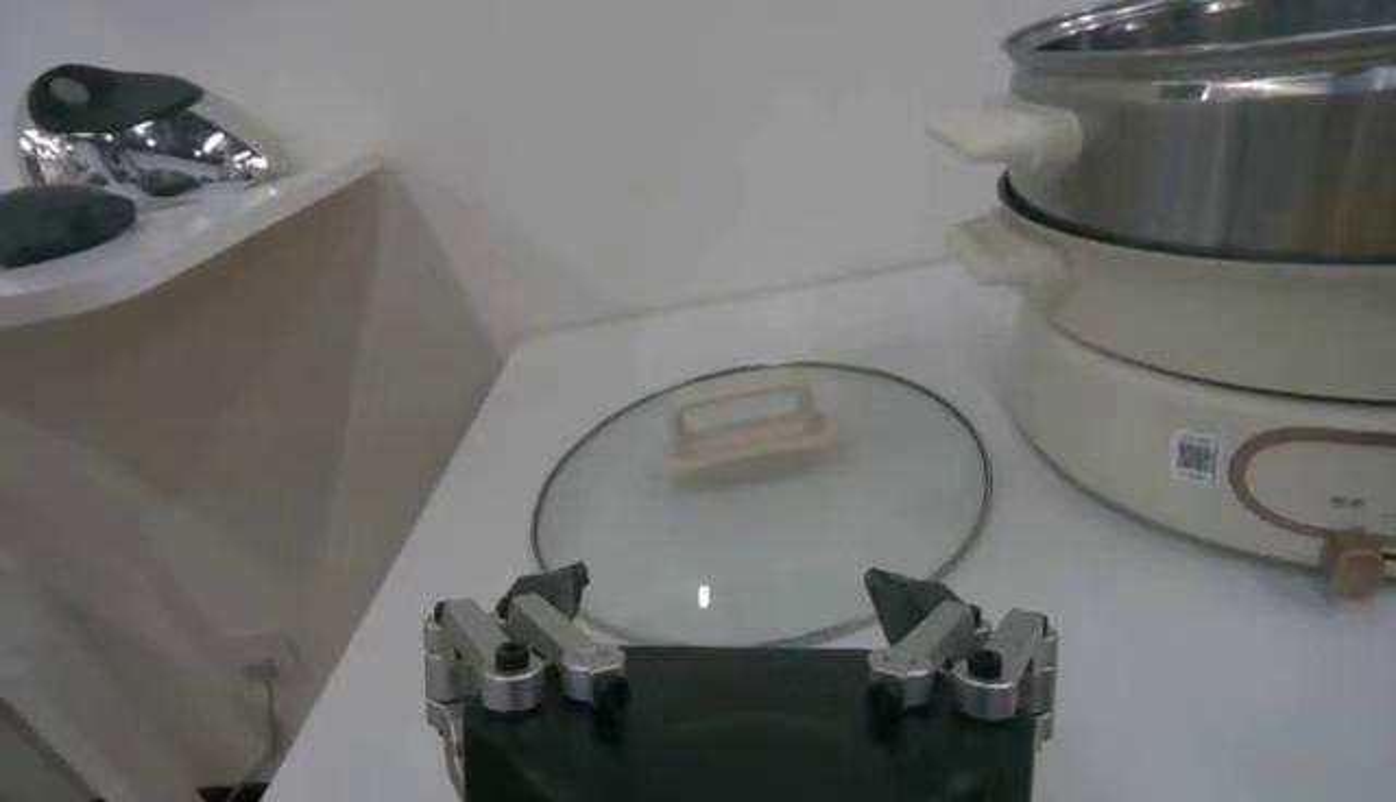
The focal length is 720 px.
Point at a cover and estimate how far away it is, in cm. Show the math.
Position in the image: (764, 491)
Edges: (537, 503), (989, 503)
Span in the image = 989 - 537 = 452 px
True span: about 27.3 cm
Distance = focal length * true span / span in the image = 720 * 27.3 / 452 = 43.5 cm
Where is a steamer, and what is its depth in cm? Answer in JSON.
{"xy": [1222, 151], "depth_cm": 25.1}
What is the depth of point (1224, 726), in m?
0.26
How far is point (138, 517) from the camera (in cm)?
88.3
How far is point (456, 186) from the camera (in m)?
0.67
